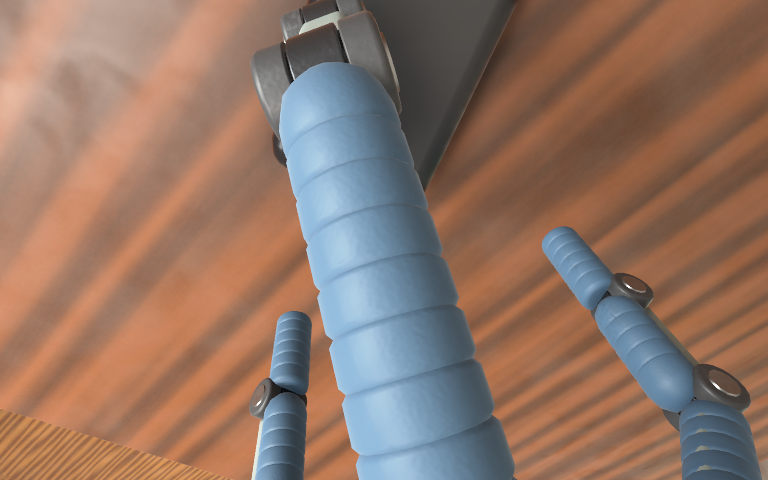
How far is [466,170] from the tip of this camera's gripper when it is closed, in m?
0.05

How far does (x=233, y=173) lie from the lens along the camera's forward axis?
19.5 centimetres

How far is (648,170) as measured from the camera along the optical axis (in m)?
0.22

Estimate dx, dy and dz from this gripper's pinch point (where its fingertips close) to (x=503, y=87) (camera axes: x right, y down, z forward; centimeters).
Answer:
(4.5, -5.7, 1.0)

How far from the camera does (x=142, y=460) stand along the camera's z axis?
155.7cm

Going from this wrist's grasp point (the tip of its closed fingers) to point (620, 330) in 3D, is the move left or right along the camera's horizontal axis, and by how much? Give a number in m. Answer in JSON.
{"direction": "right", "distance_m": 0.071}

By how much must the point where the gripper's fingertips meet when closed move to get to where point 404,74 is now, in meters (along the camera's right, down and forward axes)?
(0.001, -0.051, -0.020)

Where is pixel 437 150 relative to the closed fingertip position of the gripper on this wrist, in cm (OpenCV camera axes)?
(1.5, -2.7, 0.0)

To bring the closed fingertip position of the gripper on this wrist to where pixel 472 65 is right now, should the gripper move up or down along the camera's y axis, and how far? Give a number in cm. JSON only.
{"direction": "up", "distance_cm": 5.5}

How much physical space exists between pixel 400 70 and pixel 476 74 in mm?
29

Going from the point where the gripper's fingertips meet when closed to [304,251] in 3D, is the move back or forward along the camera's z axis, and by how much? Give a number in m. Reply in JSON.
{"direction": "forward", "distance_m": 0.046}

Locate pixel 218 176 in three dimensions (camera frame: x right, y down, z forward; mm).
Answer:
(-74, -29, 195)

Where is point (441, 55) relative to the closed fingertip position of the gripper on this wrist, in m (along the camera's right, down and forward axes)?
(0.014, -0.057, -0.022)

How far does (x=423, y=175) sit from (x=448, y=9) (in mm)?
62

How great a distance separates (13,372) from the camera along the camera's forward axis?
0.25m

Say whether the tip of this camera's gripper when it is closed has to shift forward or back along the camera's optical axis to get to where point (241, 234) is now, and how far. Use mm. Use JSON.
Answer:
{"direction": "forward", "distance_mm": 37}

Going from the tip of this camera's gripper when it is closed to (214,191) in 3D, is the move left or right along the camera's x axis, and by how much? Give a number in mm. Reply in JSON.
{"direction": "left", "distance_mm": 85}

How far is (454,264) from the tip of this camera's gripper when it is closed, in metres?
0.07

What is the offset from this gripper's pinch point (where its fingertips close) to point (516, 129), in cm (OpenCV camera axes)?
(5.4, -4.2, 2.1)

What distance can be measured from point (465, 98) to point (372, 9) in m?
0.05
